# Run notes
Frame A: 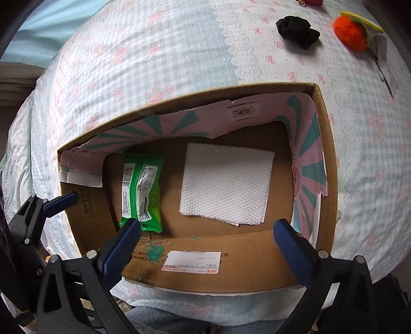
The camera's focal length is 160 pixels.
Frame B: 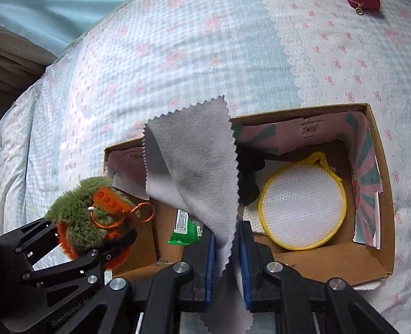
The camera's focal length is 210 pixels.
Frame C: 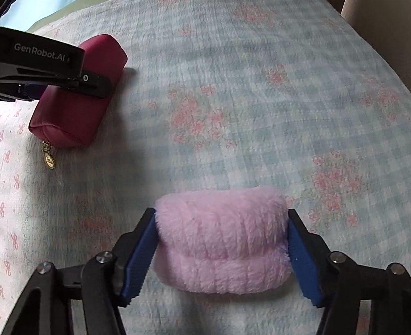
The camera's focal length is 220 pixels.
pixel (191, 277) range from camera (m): 0.094
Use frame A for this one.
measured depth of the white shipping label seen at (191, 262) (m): 0.159
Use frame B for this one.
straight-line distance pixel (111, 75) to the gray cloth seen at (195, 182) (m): 0.477
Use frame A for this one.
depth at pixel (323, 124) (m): 0.085
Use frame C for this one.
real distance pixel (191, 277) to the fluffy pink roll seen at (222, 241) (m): 0.025
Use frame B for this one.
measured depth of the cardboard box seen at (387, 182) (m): 0.127
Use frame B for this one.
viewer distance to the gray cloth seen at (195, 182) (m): 0.099
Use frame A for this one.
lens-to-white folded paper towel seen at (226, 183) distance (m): 0.199
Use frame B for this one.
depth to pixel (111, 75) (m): 0.439
